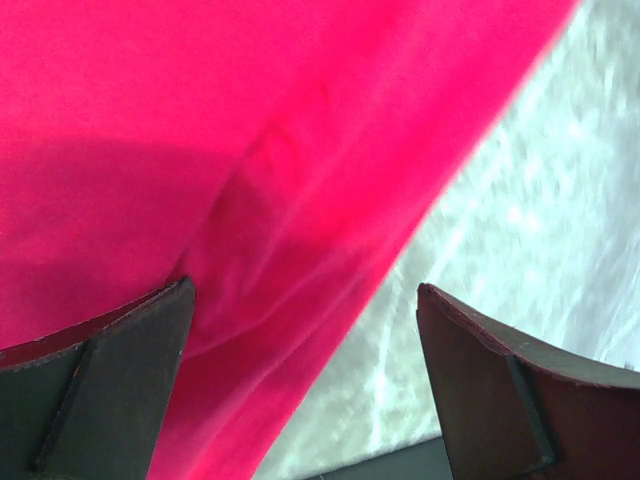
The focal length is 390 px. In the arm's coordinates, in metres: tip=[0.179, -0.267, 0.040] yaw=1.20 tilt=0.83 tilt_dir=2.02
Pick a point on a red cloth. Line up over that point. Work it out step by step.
Red cloth: at (261, 149)
Where the gripper would land: (274, 271)
Offset right in the image ≈ -0.003 m
Offset up in the image ≈ 0.050 m
Image right, in the arm's axes = (cos(yaw), sin(yaw)) = (cos(1.20), sin(1.20)) = (0.362, 0.932)
Image up, in the arm's axes = (-sin(yaw), cos(yaw)) = (-0.932, 0.362)
Move = offset right * image right + offset up * image up = -0.003 * (0.362, 0.932) + 0.050 * (-0.932, 0.362) = (-0.048, 0.015) m
Goal = tip + move = (0.179, -0.267) + (-0.048, 0.015) = (0.131, -0.252) m
Distance to move = sqrt((-0.048)^2 + 0.015^2) = 0.050 m
Lined up already (within 0.02 m)? 0.050 >= 0.02, so no
